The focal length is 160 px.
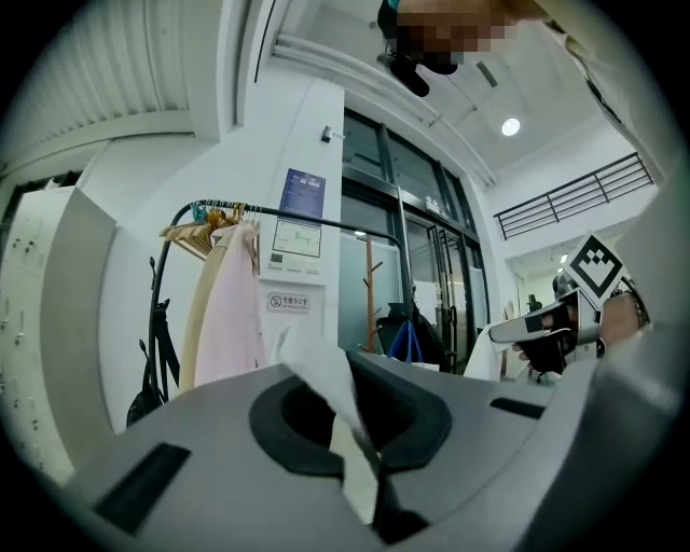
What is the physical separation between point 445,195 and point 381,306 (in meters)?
3.12

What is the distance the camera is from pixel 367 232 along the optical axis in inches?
29.70

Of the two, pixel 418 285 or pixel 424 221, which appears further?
pixel 424 221

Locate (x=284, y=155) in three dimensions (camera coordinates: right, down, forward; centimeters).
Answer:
(-47.1, -92.9, 109.9)

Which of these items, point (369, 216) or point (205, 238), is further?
point (369, 216)

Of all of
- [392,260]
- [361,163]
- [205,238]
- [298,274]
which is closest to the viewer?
[205,238]

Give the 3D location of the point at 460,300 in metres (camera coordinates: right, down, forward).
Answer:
(1.930, 0.460, 2.330)

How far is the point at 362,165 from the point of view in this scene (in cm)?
214.6

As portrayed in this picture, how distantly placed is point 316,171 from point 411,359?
1423 millimetres

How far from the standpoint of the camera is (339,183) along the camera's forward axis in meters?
1.27

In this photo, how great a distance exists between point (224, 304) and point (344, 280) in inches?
50.49

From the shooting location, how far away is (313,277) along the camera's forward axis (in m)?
1.01

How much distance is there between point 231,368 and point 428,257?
7.981 ft

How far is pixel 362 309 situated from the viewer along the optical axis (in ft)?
5.09

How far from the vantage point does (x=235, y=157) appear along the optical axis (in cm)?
93.4

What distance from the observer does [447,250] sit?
228.2 cm

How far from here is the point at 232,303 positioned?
0.950ft
